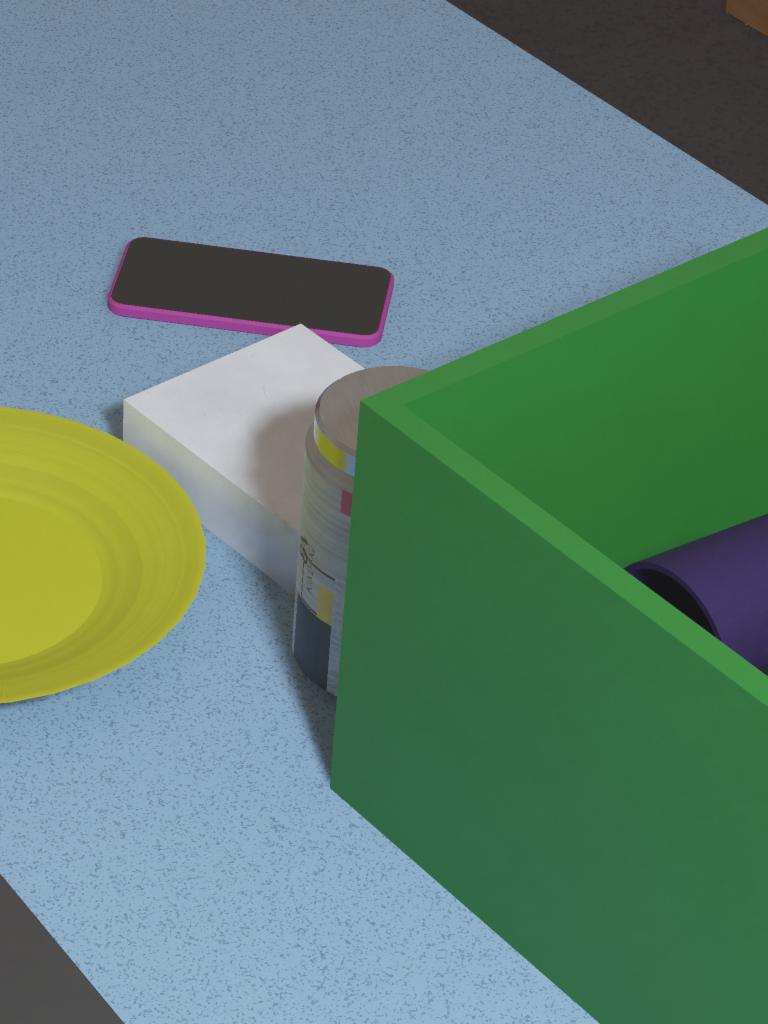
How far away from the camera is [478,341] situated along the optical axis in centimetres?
175.1

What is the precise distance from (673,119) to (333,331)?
2075 millimetres

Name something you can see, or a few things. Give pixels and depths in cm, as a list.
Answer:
- phone (251, 291): 176.1 cm

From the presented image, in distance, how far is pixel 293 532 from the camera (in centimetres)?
153.6

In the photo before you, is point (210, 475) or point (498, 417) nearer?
point (498, 417)

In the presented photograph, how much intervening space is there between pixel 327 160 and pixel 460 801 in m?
0.635

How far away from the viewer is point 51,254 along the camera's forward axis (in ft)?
5.880

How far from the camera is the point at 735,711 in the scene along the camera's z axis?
46.86 inches

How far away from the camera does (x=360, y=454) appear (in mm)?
1329

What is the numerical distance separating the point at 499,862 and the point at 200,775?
166 mm

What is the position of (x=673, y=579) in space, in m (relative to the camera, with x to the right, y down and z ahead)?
(0.121, 0.028, 1.308)

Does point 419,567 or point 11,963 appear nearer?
point 11,963

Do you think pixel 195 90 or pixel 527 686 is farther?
pixel 195 90

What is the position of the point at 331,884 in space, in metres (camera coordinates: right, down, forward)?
(-0.023, 0.167, 1.397)

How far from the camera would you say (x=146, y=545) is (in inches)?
61.52

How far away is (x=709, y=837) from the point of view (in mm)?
1232

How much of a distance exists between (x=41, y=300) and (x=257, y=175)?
189 millimetres

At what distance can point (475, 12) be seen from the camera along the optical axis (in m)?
3.923
